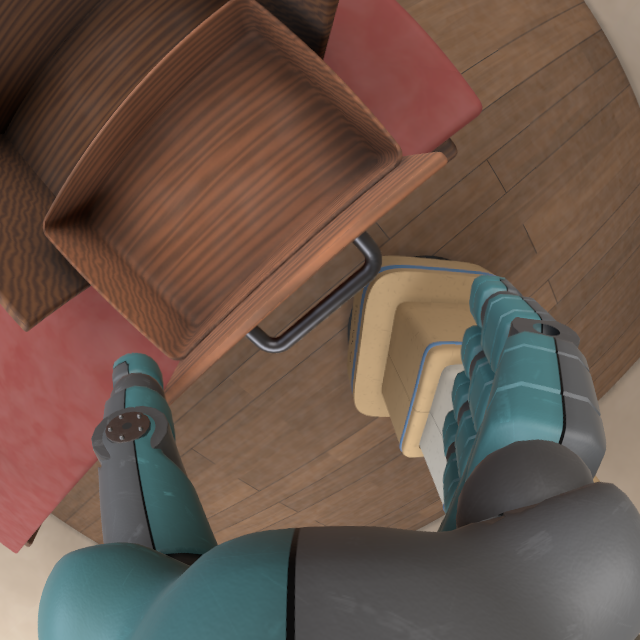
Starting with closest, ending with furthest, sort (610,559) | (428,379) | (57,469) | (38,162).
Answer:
(610,559) < (38,162) < (57,469) < (428,379)

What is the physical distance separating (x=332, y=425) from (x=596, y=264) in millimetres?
1379

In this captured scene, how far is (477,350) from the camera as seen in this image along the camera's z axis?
0.148 metres

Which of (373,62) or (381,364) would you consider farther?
(381,364)

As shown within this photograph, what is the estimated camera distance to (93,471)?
1424 mm

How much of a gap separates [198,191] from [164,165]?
0.036 meters

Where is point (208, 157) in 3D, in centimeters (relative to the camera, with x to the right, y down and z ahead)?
(-8.3, -12.1, 21.9)

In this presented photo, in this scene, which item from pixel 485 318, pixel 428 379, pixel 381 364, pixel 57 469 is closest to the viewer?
pixel 485 318

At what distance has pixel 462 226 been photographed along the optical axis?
1.019m

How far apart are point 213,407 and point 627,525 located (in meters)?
1.360

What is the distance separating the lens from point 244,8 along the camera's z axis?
0.140m

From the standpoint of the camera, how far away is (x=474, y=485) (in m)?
0.048

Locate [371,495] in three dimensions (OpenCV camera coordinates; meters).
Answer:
(0.271, 0.925, 1.575)

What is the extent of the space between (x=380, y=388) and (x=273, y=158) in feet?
2.940

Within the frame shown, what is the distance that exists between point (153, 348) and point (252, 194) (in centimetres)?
19.0

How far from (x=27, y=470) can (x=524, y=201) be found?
1568 mm

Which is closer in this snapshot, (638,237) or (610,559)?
(610,559)

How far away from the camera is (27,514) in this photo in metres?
0.473

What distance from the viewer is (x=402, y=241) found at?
1.032m

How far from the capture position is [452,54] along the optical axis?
2.521 feet

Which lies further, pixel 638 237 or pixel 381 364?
pixel 638 237

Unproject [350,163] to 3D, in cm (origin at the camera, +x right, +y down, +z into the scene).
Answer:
(2.3, -11.7, 22.9)

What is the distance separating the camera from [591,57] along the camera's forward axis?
71.8 cm
